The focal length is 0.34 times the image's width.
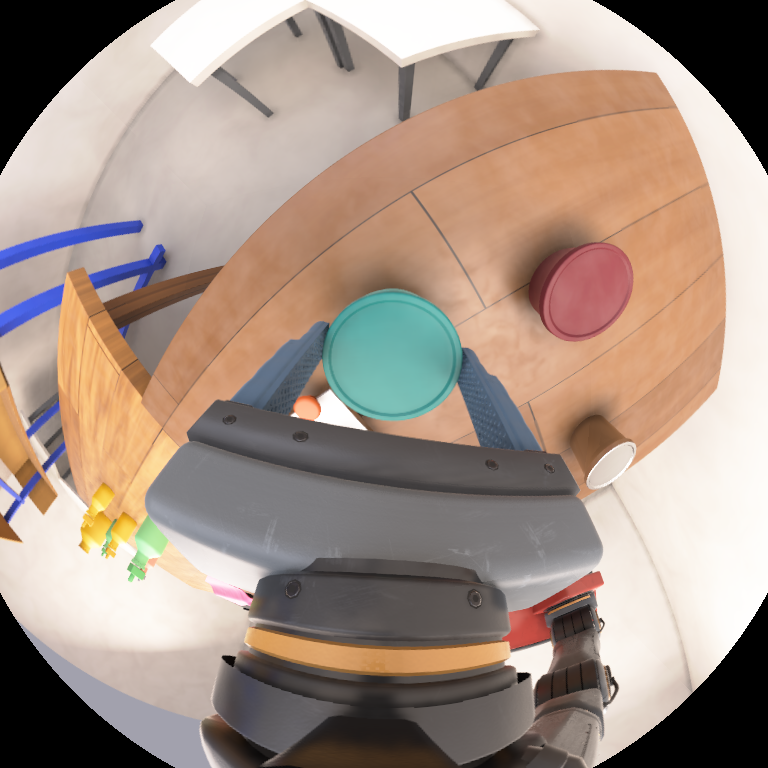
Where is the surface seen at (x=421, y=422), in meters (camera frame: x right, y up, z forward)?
(0.047, -0.049, 0.328)

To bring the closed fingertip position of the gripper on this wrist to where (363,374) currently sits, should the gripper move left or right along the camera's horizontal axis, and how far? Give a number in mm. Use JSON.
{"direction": "left", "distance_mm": 23}

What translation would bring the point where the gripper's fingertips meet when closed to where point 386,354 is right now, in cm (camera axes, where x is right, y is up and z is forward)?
(-0.6, -0.7, -1.7)

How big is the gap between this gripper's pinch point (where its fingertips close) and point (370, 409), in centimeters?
5.3

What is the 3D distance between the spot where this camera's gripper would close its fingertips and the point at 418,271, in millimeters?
91

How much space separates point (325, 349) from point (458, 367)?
0.323 ft

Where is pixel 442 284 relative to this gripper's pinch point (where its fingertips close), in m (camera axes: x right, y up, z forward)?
(0.050, 0.070, 0.038)

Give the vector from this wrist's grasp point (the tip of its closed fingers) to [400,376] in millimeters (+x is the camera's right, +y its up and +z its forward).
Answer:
(5, -23, -9)

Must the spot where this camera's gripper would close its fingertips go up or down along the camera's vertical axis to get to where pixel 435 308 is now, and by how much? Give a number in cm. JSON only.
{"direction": "up", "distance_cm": 2.2}

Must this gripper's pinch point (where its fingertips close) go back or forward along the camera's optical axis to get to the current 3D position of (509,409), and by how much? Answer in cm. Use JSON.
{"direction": "back", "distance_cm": 7.9}

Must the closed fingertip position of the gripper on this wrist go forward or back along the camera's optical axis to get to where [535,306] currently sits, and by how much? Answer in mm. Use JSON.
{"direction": "forward", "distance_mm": 21}

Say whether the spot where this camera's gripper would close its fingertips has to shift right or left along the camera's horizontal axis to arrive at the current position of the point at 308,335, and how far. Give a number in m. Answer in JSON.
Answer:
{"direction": "left", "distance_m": 0.057}

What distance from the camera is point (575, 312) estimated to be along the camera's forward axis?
194 mm

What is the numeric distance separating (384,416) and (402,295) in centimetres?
9.8

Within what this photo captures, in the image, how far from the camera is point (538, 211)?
7.69 inches

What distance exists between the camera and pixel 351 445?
0.240 feet

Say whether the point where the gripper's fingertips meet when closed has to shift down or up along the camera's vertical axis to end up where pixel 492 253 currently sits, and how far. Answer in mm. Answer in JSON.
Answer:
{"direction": "up", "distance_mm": 101}

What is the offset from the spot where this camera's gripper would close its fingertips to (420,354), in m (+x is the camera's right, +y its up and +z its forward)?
(0.019, -0.007, -0.018)

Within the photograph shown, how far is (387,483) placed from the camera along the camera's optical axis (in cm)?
6.5

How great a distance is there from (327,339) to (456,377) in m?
0.099
